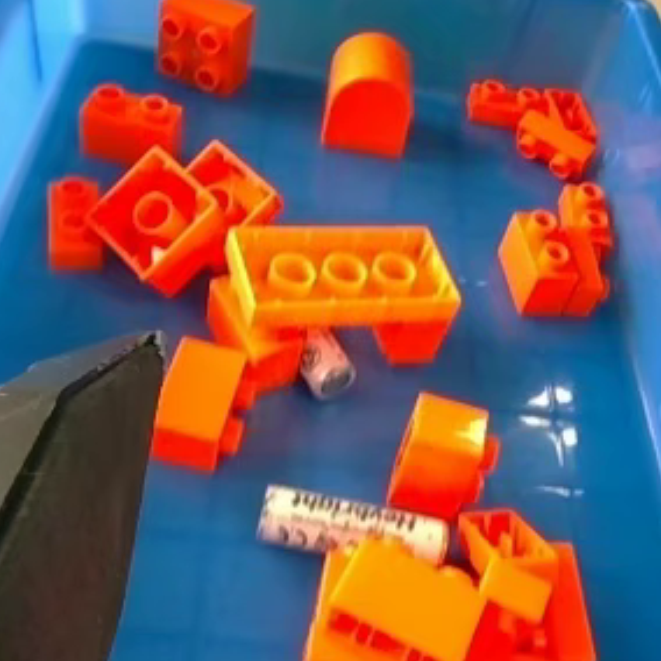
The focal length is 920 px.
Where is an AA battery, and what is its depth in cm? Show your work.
Location: (306, 520)
Edge pixels: (263, 511), (446, 549)
Apparent size = sqrt((446 - 263)**2 + (549 - 511)**2) = 187 px
Real size ~ 4.3 cm
Depth = focal length * real size / apparent size = 920 * 4.3 / 187 = 21.2 cm
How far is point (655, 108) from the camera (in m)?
0.307
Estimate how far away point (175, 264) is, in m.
0.256
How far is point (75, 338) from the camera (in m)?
0.249
